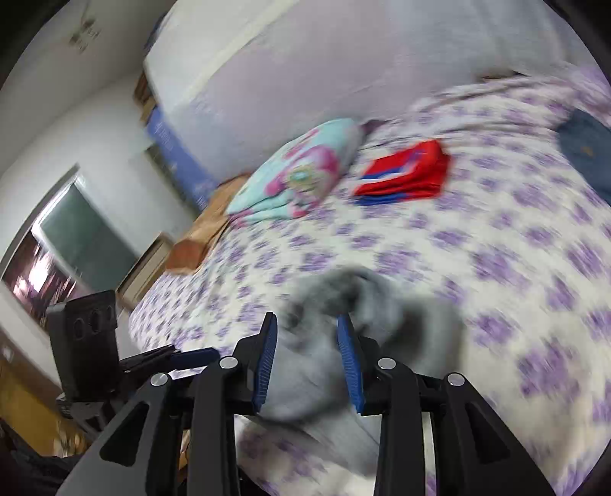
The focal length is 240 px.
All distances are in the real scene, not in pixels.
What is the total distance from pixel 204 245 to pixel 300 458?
0.80 m

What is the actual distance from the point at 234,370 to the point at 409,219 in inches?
15.70

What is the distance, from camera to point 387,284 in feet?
1.06

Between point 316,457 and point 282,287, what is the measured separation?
0.31 meters

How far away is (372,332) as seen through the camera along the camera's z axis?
27.3 centimetres

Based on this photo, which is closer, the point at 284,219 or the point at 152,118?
the point at 284,219

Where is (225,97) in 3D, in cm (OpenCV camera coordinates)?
(-36.1, -71.6, 81.1)

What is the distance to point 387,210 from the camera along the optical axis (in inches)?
17.76

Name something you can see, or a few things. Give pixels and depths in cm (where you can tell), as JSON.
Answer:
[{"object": "grey pants", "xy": [382, 324], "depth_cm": 27.3}, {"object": "window", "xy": [84, 237]}]

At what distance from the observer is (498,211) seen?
0.28m

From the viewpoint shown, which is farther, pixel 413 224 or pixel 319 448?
pixel 413 224

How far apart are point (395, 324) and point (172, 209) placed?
1.91 metres

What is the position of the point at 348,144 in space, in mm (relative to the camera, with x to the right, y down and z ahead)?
(133, -371, 683)

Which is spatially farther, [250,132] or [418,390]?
[250,132]

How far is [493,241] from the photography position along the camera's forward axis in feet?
0.83

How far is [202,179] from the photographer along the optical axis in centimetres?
138.9

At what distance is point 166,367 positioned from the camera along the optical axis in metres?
0.18

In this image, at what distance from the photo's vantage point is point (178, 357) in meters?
0.19
